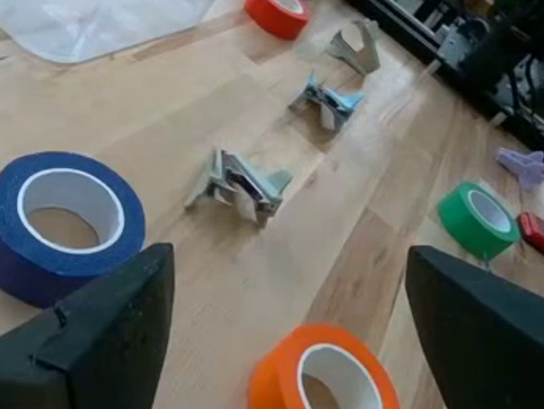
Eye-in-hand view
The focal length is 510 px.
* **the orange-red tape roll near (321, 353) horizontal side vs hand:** right
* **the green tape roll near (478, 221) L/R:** right
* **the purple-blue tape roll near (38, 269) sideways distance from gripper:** 8.5 cm left
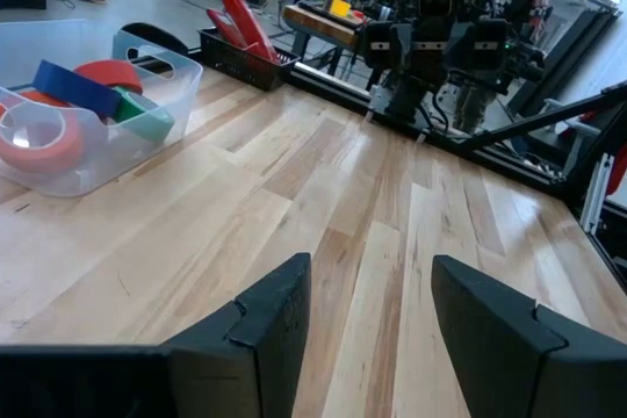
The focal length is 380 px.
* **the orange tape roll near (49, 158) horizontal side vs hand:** left
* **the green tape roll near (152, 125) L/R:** left
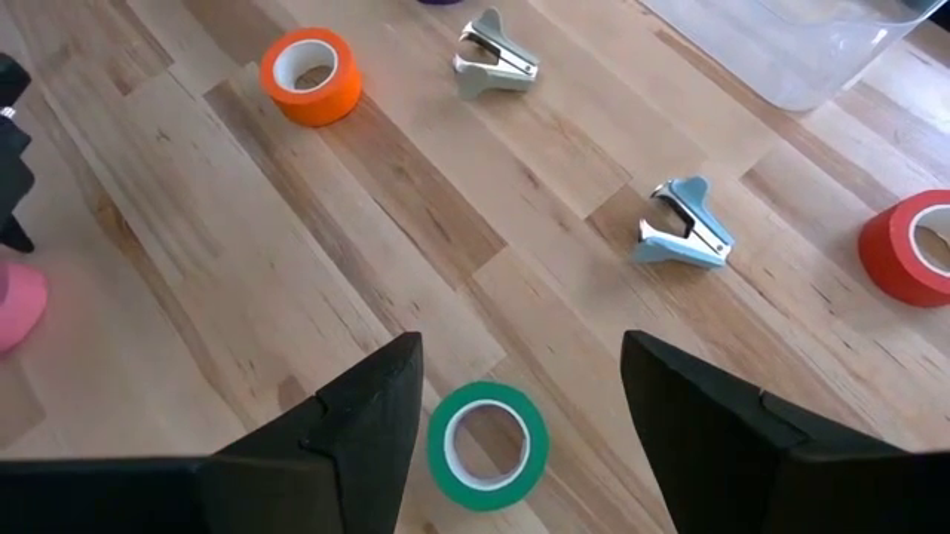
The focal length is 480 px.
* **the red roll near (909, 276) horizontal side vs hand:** right
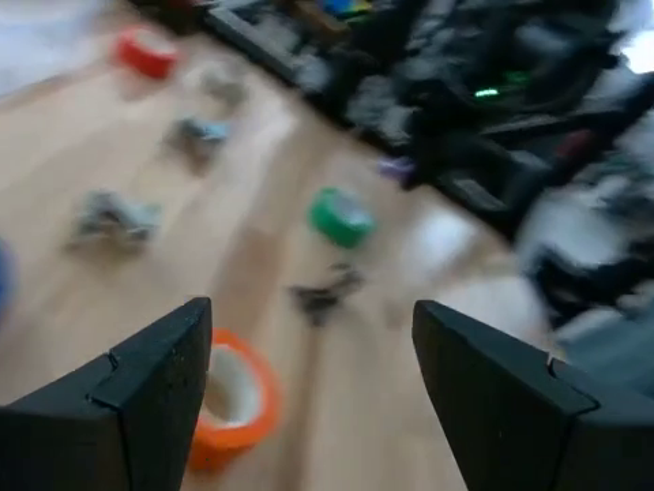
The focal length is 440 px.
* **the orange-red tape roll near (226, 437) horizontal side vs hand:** left
